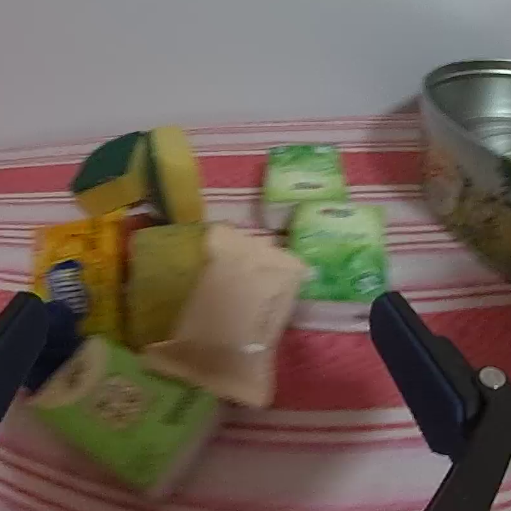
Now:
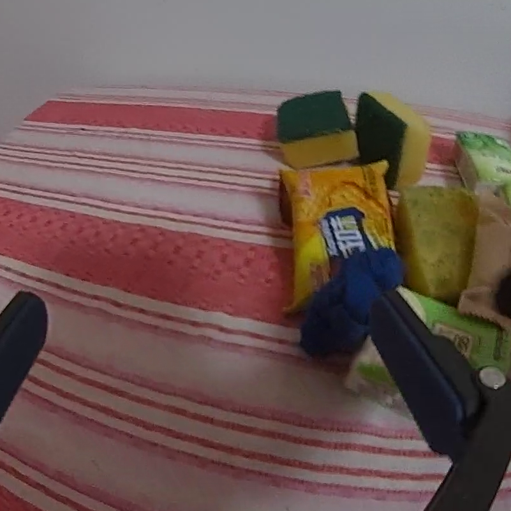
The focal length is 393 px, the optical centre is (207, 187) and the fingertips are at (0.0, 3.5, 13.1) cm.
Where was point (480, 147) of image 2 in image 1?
[287, 162]
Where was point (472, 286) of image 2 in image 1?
[171, 337]
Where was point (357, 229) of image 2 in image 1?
[73, 281]
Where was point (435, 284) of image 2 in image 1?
[143, 334]
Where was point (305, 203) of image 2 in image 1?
[38, 258]
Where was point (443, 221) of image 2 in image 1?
[170, 264]
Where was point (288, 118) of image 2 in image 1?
[88, 168]
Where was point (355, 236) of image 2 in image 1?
[70, 288]
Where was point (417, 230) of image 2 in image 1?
[136, 277]
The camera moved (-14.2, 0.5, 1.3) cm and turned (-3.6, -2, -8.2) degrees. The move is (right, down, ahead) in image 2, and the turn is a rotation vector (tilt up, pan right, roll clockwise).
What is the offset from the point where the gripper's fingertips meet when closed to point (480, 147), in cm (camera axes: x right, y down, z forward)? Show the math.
In image 1: (287, 162)
Lens distortion: too large to triangulate
Depth by eye ≈ 24.7 cm
Right of the camera ≈ 20.9 cm
Down from the camera ≈ -3.1 cm
Offset = (right, down, depth) − fingertips = (20.9, -3.1, 24.7) − (0.0, 3.5, 13.1) = (20.9, -6.6, 11.6) cm
Would the fingertips close on that exact spot? no
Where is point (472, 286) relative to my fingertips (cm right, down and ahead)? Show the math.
In image 1: (171, 337)
Lens distortion: too large to triangulate
Depth by eye ≈ 14.9 cm
Right of the camera ≈ 12.4 cm
Down from the camera ≈ 4.6 cm
Offset = (right, down, depth) − fingertips = (12.4, 4.6, 14.9) − (0.0, 3.5, 13.1) = (12.4, 1.1, 1.8) cm
Would the fingertips close on that exact spot? no
